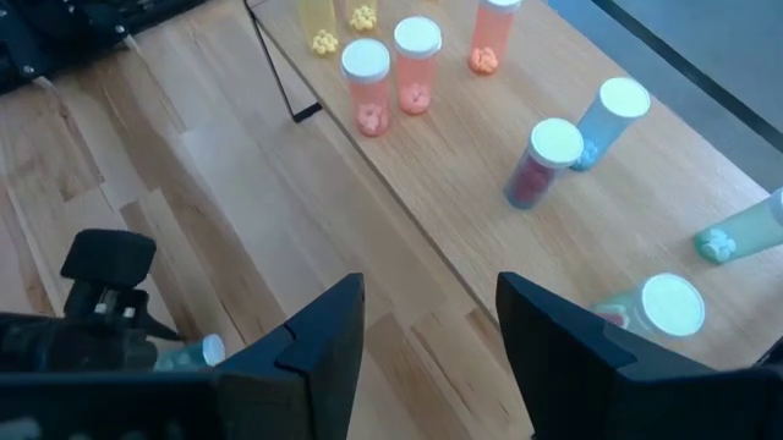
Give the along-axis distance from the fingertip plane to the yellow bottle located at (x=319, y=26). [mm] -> 210 mm
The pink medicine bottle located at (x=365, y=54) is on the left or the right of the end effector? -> Left
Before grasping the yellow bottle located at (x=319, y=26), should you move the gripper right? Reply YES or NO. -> NO
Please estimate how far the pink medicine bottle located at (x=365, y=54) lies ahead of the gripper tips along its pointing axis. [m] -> 0.140 m
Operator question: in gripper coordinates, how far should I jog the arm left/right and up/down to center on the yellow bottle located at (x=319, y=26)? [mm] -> Left: 67 mm and up: 86 mm
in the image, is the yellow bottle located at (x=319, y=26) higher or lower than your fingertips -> Higher
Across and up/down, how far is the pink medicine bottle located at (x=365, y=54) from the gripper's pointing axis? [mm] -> Left: 30 mm and up: 65 mm
